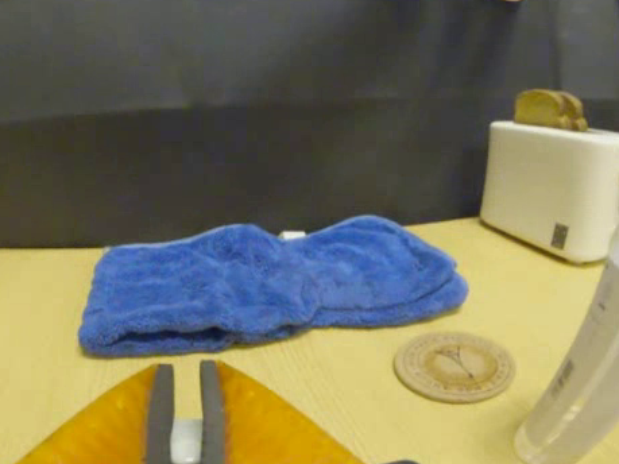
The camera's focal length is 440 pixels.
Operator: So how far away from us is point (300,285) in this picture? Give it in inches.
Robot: 15.0 inches
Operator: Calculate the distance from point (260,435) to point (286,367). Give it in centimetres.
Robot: 22.5 centimetres
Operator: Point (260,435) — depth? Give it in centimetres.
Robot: 10.0 centimetres
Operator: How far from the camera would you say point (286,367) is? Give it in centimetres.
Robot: 31.7 centimetres
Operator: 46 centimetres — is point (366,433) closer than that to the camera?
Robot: Yes
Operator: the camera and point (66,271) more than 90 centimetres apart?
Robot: No
